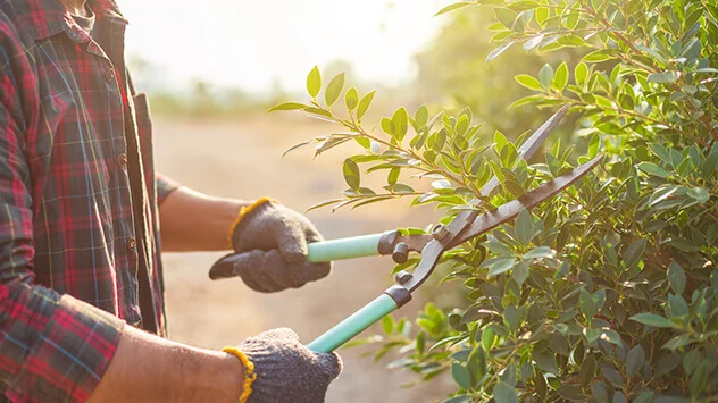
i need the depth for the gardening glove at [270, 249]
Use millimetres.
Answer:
1648 mm
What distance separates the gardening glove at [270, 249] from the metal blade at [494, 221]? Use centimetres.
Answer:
45.7 cm
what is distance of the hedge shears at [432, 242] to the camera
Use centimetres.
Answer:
137.6 cm
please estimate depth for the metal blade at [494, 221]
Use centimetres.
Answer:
127.9 cm
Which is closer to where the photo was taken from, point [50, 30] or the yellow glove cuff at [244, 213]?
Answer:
point [50, 30]
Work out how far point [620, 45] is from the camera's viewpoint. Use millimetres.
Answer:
1311 mm
